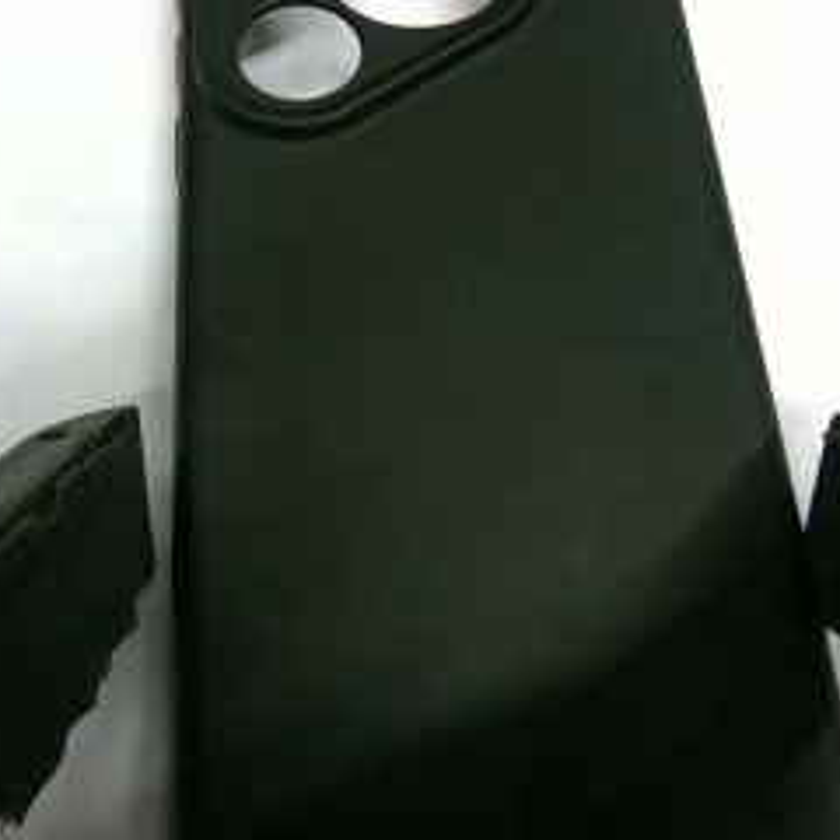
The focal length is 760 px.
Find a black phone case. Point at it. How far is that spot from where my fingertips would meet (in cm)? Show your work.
Where the fingertips would meet: at (470, 471), depth: about 11.4 cm
Black phone case: at (505, 656), depth: about 8.6 cm
Forward = object depth - fingertip depth = 8.6 - 11.4 = -2.8 cm
Right of the fingertips: about 0.2 cm
Down from the fingertips: about 1.9 cm
Total distance = sqrt(forward^2 + right^2 + down^2) = sqrt((-2.8)^2 + 0.2^2 + 1.9^2) = 3.4 cm
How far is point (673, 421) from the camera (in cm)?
9.1
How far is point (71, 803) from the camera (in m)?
0.09
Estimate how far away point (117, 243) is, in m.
0.11
